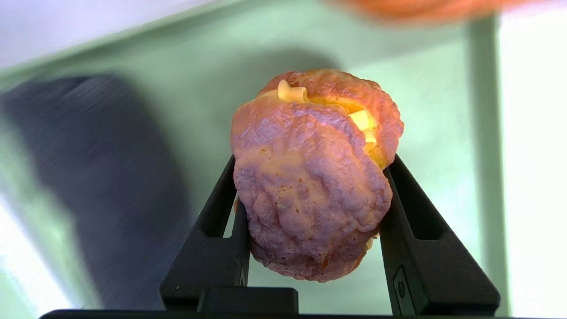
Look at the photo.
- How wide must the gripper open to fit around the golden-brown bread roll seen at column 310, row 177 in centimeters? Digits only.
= 5.0
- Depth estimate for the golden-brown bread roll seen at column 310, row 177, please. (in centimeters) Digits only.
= 8.8
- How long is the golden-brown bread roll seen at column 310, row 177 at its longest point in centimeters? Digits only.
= 7.7
